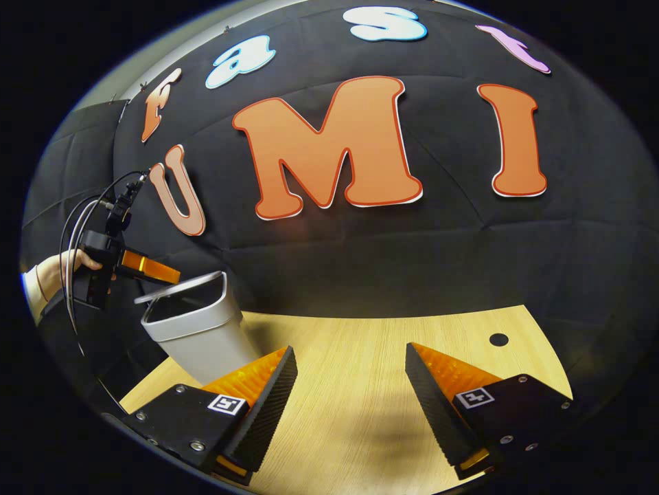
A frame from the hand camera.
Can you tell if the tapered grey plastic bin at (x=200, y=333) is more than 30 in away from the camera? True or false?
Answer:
false
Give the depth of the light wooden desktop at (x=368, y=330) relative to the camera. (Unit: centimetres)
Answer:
About 63.3 cm.
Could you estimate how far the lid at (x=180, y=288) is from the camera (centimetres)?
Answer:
I'd say 50.8 cm.
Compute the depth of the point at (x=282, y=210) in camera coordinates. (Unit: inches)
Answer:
It's 21.4 in away.
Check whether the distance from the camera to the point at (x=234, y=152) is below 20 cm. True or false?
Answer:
false
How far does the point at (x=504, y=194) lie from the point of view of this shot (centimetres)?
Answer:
It's about 40.1 cm away.
